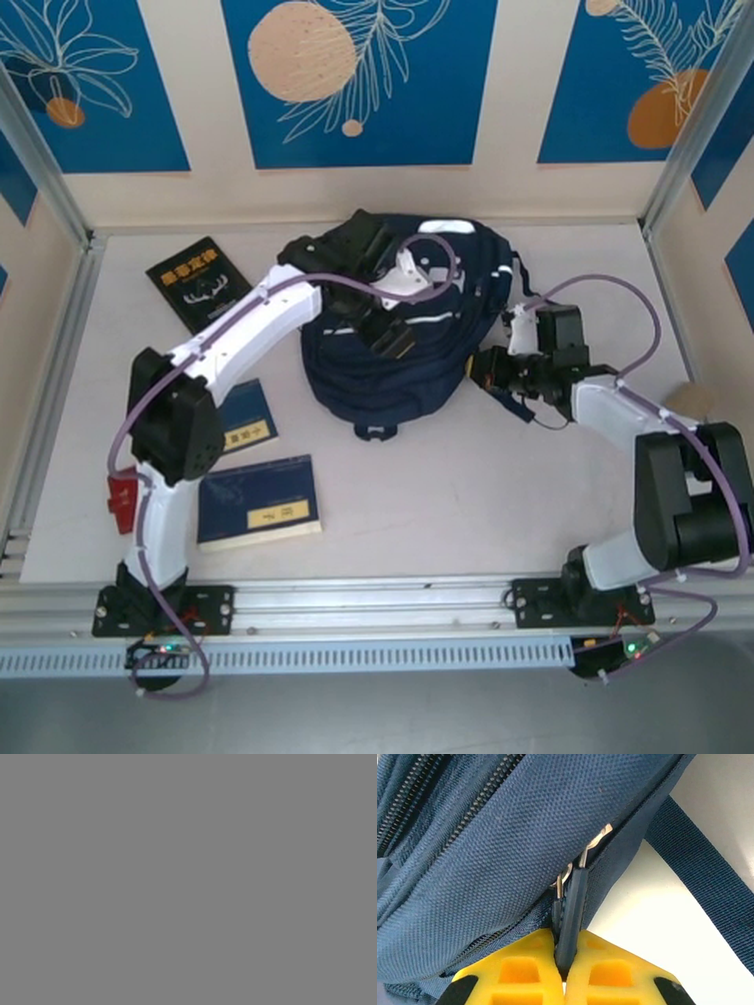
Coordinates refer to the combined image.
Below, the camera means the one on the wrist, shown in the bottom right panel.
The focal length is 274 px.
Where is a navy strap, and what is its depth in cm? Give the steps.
Location: (716, 883)
Edges: (710, 918), (749, 888)
Apparent span = √((749 - 710)² + (918 - 888)²) = 49 px
True span ≈ 2.3 cm
Distance = focal length · true span / apparent span = 274 · 2.3 / 49 = 12.9 cm
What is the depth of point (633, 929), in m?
0.165
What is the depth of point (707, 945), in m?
0.140
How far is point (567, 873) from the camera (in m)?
0.075
